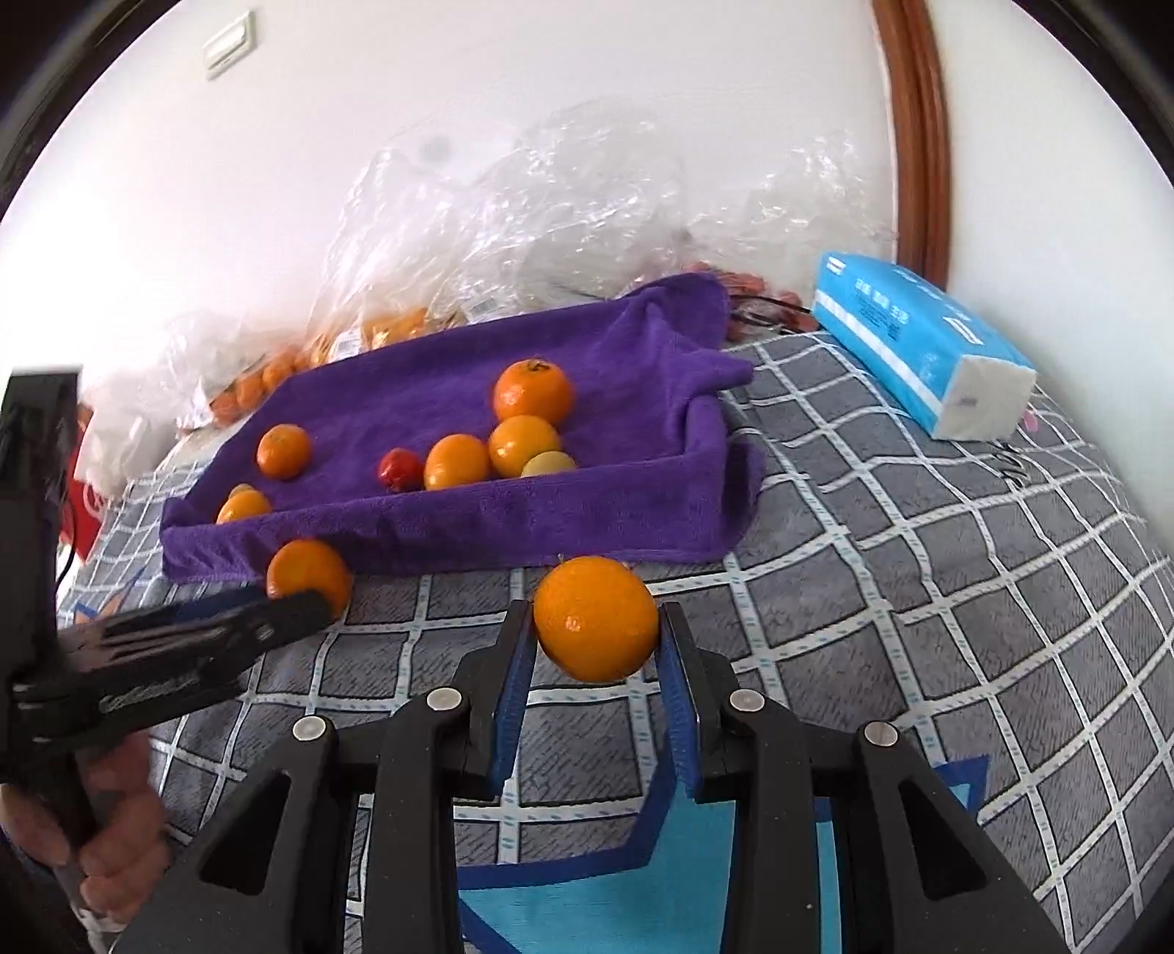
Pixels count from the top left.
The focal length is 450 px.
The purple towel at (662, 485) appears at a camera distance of 6.3 inches.
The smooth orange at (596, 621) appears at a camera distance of 4.0 inches.
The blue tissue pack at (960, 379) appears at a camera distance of 6.5 inches.
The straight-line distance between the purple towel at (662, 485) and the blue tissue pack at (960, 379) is 6.5 inches.
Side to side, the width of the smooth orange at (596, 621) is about 1.3 inches.
